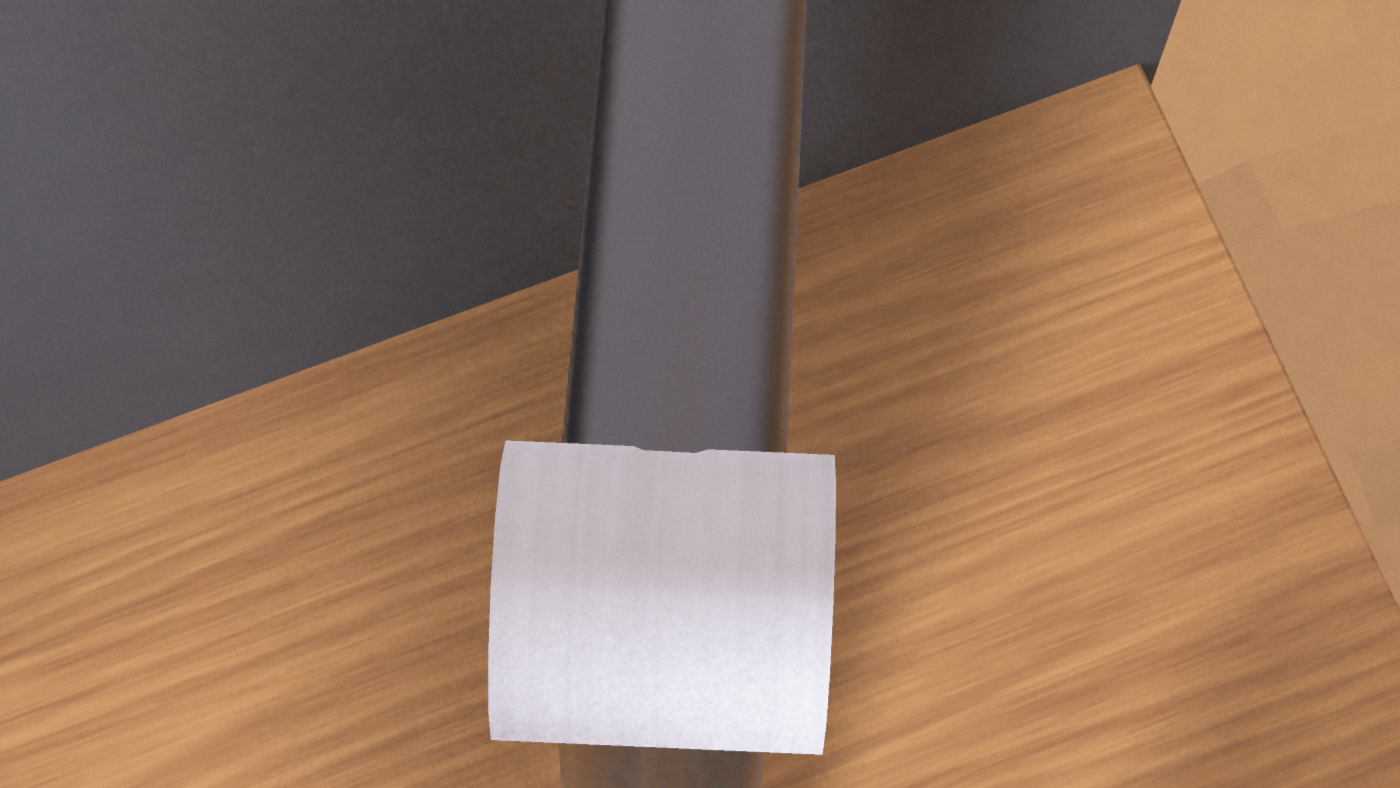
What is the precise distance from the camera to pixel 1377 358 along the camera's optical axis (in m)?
2.296

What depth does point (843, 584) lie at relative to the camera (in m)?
1.361

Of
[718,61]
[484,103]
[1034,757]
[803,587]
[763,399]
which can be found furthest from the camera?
[1034,757]

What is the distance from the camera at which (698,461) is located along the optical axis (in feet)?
2.134

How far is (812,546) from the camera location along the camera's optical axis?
63.4cm

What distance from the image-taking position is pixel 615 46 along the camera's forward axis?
73.6 cm

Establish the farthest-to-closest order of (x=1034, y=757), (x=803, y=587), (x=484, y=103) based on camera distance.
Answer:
(x=1034, y=757)
(x=484, y=103)
(x=803, y=587)

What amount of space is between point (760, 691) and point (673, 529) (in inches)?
1.41

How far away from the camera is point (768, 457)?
2.145 ft

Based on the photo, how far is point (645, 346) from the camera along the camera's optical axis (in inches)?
26.44

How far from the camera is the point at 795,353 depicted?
1392 millimetres

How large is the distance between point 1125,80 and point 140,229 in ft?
1.531

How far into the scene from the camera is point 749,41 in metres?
0.727

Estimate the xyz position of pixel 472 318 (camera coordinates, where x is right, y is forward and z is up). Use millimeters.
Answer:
(-97, 1395, 32)

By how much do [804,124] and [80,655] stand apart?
370 mm

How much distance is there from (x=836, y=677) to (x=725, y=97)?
662 millimetres

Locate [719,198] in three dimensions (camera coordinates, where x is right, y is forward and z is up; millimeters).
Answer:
(4, 696, 42)

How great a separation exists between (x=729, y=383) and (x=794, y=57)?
0.337 ft

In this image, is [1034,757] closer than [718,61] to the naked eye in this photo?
No

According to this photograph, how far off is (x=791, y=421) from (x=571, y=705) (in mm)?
748

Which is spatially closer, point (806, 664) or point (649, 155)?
point (806, 664)

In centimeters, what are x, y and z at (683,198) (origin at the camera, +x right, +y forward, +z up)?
(-0.4, 69.5, 4.2)

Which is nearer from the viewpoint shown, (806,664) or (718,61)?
(806,664)
